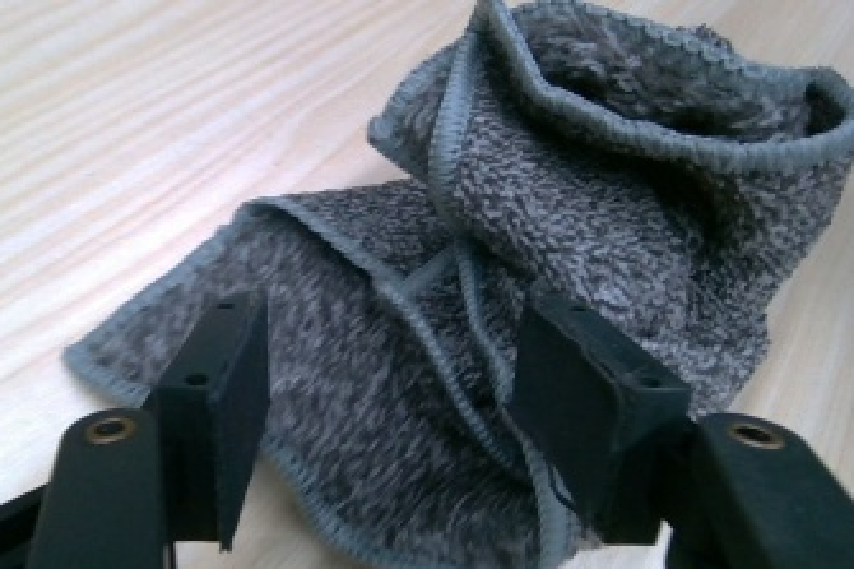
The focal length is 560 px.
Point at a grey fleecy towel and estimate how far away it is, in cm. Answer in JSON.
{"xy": [625, 159], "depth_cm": 10.7}
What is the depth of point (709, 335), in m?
0.105
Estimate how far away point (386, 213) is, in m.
0.158
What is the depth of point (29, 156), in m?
0.166
